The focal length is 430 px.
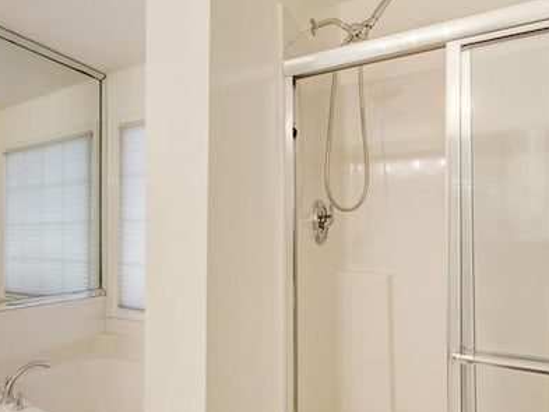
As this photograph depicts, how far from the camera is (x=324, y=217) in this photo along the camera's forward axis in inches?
68.1

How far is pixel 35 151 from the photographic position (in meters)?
2.56

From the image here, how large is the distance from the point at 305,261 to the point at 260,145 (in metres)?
0.47

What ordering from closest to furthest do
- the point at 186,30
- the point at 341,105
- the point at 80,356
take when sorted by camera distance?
the point at 186,30
the point at 341,105
the point at 80,356

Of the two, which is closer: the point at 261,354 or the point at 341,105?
the point at 261,354

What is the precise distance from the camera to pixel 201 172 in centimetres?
97

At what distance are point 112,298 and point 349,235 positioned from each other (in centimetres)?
178

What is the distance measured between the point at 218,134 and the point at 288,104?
421mm

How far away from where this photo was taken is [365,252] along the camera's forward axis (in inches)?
80.7

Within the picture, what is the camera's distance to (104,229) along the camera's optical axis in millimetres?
2928

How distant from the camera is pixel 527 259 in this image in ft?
4.29

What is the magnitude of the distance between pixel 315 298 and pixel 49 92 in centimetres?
221

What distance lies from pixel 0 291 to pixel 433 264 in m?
2.30

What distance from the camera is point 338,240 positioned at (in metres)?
2.00

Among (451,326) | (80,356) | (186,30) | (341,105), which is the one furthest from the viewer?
(80,356)

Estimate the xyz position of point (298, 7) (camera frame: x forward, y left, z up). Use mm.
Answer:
(1566, -72, 694)

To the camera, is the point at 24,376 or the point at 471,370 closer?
the point at 471,370

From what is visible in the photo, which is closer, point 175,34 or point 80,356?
point 175,34

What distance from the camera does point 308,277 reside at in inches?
60.4

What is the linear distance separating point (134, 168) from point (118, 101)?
1.73 ft

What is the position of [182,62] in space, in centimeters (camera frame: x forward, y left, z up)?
(101, 22, 34)

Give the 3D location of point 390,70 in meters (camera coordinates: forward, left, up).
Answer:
(2.04, -0.50, 0.60)

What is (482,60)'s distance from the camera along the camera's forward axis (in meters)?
1.20
